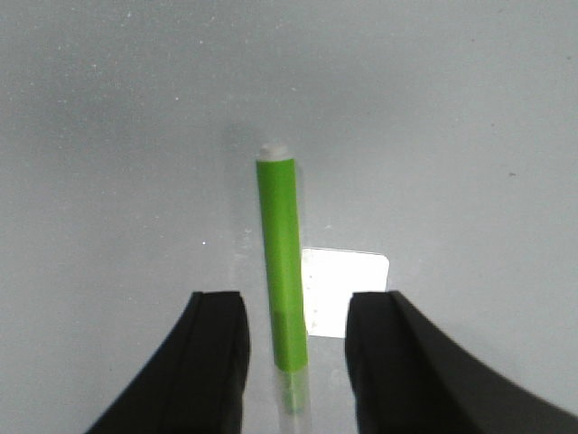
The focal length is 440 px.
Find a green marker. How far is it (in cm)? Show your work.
Pixel: (275, 166)
Edges: (268, 285), (301, 283)
Size in the image = sqrt((301 - 268)**2 + (285 - 283)**2) = 33 px
Real size ~ 1.4 cm
Depth = focal length * real size / size in the image = 440 * 1.4 / 33 = 18.7 cm
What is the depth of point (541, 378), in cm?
21.7
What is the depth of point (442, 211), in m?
0.20
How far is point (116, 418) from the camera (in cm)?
7.1
